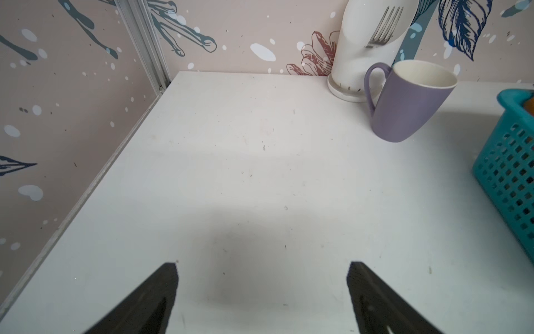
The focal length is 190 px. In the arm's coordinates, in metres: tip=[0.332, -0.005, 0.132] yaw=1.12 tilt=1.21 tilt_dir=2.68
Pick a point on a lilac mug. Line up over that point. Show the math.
Lilac mug: at (412, 108)
Going straight down, the gripper lands at: (263, 306)
Gap right in the image ≈ 0.216 m
Gap up in the image ≈ 0.210 m
Image right, in the arm's axes = (cos(yaw), sin(yaw)) = (cos(1.12), sin(1.12)) = (0.436, 0.900)
Image up, in the arm's axes = (-sin(yaw), cos(yaw)) = (-0.900, 0.436)
Move = gap right · image right + gap up · image up = 0.216 · (0.436, 0.900) + 0.210 · (-0.900, 0.436) = (-0.095, 0.286) m
Target = tip + move = (0.332, -0.005) + (-0.095, 0.286) = (0.237, 0.281) m
Distance to move = √((-0.095)² + 0.286²) = 0.301 m
Lined up to begin with (within 0.02 m)? 0.301 ≥ 0.02, so no
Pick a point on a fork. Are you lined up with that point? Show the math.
Fork: at (381, 37)
Going straight down, the gripper lands at: (263, 306)
Gap right in the image ≈ 0.174 m
Gap up in the image ≈ 0.288 m
Image right, in the arm's axes = (cos(yaw), sin(yaw)) = (cos(1.12), sin(1.12)) = (0.436, 0.900)
Image up, in the arm's axes = (-sin(yaw), cos(yaw)) = (-0.900, 0.436)
Move = gap right · image right + gap up · image up = 0.174 · (0.436, 0.900) + 0.288 · (-0.900, 0.436) = (-0.183, 0.282) m
Target = tip + move = (0.332, -0.005) + (-0.183, 0.282) = (0.149, 0.277) m
Distance to move = √((-0.183)² + 0.282²) = 0.336 m
Lined up (within 0.02 m)? 0.336 ≥ 0.02, so no
